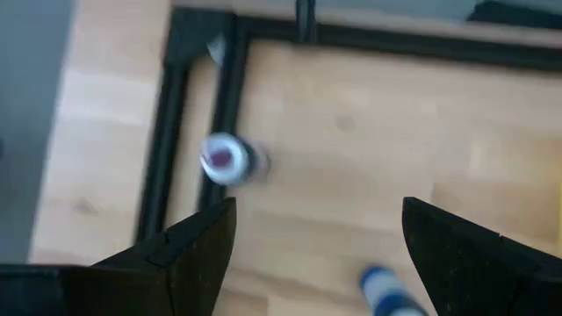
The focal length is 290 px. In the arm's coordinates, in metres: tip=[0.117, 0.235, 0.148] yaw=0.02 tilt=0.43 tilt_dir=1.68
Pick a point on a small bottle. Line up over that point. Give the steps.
Small bottle: at (234, 161)
Where the gripper would land: (301, 196)
Offset right in the picture ≈ -0.045 m
Offset up in the picture ≈ 0.024 m
Picture right, in the arm's axes = (cos(yaw), sin(yaw)) = (cos(0.02), sin(0.02)) = (1.000, 0.020)
Picture up, in the arm's axes = (-sin(yaw), cos(yaw)) = (-0.020, 1.000)
Move = offset right × picture right + offset up × picture up = -0.045 × (1.000, 0.020) + 0.024 × (-0.020, 1.000) = (-0.045, 0.023) m
New position = tip + move = (0.117, 0.235) + (-0.045, 0.023) = (0.072, 0.258) m
Length of the move = √((-0.045)² + 0.023²) = 0.051 m
Lined up before moving (within 0.02 m)? 0.051 ≥ 0.02, so no
